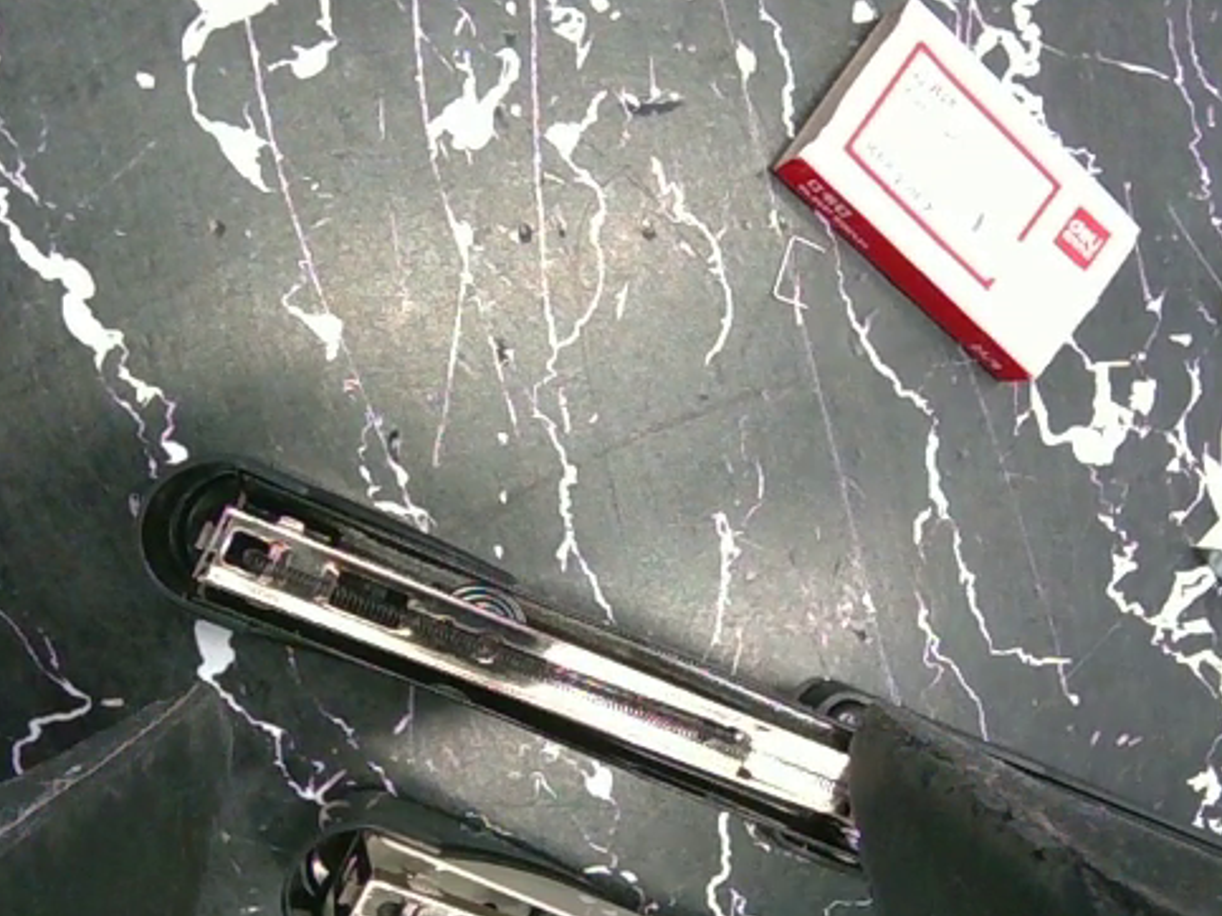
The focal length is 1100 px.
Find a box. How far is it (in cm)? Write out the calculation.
Location: (927, 168)
Edge pixels: (889, 275), (1033, 119)
Size in pixels = sqrt((1033 - 889)^2 + (275 - 119)^2) = 212 px
Real size ≈ 4.1 cm
Distance from the camera = focal length * real size / size in pixels = 1100 * 4.1 / 212 = 21.3 cm
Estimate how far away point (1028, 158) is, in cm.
21.6
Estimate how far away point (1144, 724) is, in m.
0.256
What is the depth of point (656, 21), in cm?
20.6
